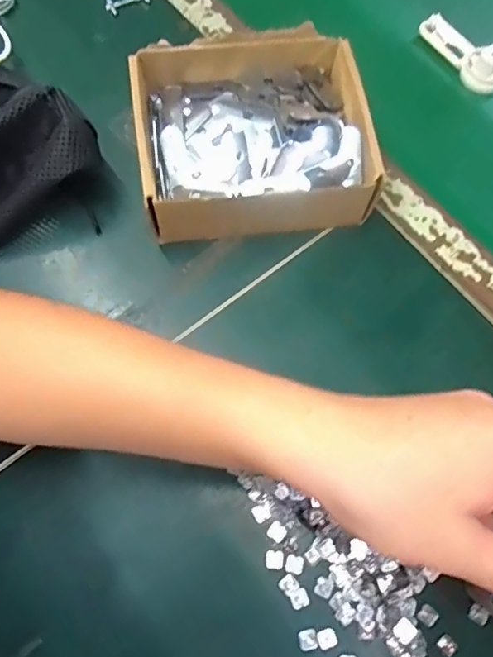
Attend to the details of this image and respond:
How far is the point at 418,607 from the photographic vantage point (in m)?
0.33

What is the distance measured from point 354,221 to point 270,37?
15.5 centimetres

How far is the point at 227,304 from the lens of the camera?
393mm

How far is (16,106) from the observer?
0.37 meters

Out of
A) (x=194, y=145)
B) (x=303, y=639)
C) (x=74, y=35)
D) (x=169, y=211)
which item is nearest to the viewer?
(x=303, y=639)

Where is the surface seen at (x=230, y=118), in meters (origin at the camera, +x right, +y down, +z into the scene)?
(-0.013, -0.163, 0.411)

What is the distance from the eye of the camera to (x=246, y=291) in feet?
1.30

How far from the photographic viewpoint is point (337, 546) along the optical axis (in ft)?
1.10

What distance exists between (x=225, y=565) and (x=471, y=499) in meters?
0.17

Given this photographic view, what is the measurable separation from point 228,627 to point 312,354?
7.20 inches

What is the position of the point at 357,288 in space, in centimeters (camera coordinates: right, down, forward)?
(8.3, -3.1, 39.8)

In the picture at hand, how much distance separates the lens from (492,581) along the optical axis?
0.24 metres

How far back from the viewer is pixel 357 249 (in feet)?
1.34

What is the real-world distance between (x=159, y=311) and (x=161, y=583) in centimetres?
18.0

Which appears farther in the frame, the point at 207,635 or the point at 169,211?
the point at 169,211

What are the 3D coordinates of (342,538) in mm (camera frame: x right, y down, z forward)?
(60, 131, 335)

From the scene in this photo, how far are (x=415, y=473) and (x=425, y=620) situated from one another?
0.507 ft

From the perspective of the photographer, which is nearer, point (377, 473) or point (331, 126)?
point (377, 473)

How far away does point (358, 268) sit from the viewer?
403 millimetres

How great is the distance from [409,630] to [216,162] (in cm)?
33.6

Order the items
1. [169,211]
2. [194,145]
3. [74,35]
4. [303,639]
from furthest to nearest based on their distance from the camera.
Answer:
[74,35] → [194,145] → [169,211] → [303,639]

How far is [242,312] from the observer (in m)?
0.39

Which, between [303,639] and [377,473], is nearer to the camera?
[377,473]
